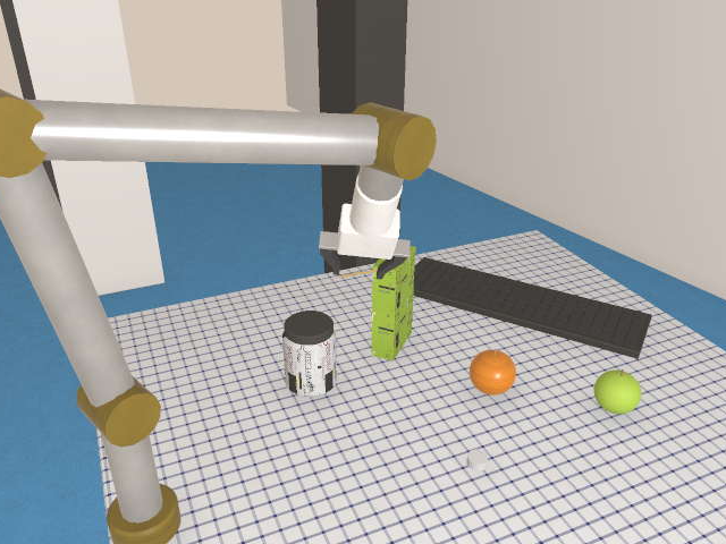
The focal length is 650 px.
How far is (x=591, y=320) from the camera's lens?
1.109 m

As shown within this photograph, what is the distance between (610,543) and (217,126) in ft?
2.032

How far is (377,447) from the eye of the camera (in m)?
0.868

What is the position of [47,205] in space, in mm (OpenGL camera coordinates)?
(-253, 53, -520)

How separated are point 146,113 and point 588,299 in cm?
88.7

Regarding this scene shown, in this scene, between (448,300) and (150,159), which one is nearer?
(150,159)

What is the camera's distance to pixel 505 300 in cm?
116.3

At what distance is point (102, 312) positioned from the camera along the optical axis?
0.598m

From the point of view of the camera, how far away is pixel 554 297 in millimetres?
1174

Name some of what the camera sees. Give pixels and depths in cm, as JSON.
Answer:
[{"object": "keyboard", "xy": [533, 306], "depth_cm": 114.7}, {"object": "box", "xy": [393, 307], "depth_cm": 98.6}, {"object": "cap", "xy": [477, 460], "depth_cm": 83.2}, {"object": "jar", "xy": [310, 353], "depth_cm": 91.2}]

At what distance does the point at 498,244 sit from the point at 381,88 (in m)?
0.932

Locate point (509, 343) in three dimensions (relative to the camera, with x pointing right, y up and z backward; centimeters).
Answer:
(24.2, -11.9, -107.7)

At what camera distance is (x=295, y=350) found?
36.00 inches

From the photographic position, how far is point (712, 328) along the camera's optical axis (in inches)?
100.25

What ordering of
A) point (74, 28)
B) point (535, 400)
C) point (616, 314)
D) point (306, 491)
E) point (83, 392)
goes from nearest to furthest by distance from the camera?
point (83, 392) → point (306, 491) → point (535, 400) → point (616, 314) → point (74, 28)

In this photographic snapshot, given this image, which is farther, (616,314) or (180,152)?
(616,314)

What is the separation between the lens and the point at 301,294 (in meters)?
1.213

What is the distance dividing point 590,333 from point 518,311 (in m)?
0.124
